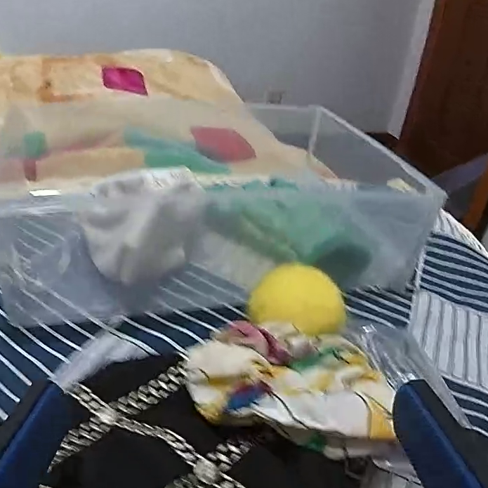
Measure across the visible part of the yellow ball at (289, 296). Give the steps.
Real span ~ 4.7 cm
Edges: (254, 287), (345, 310)
Span in pixels = sqrt((345 - 254)**2 + (310 - 287)**2) = 94 px
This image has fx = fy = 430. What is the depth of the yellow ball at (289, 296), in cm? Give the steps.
Distance from the camera = focal length * real span / span in pixels = 430 * 4.7 / 94 = 21.5 cm
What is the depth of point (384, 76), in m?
2.059
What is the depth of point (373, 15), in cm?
177.8
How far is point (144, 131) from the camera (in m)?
0.324
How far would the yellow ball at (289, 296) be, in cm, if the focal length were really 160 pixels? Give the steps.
Distance from the camera = focal length * real span / span in pixels = 160 * 4.7 / 94 = 8.0 cm
